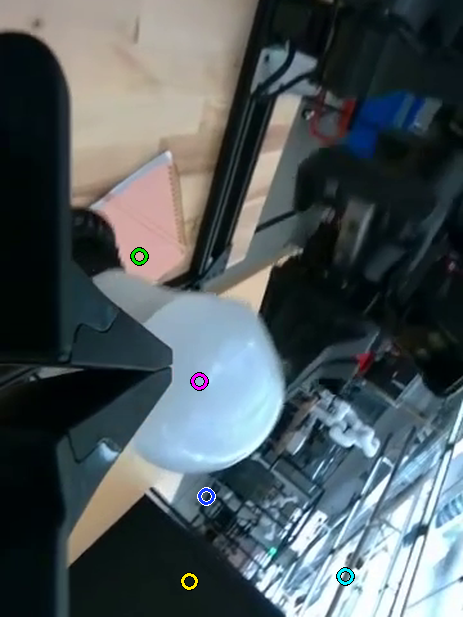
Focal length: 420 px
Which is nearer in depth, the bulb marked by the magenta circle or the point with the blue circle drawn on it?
The bulb marked by the magenta circle.
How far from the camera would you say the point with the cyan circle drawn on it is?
~4.703 meters.
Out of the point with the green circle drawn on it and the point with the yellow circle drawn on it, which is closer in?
The point with the green circle drawn on it.
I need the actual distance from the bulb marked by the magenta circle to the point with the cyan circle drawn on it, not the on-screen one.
~5.698 meters.
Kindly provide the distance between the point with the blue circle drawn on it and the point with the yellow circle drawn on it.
~4.051 meters.
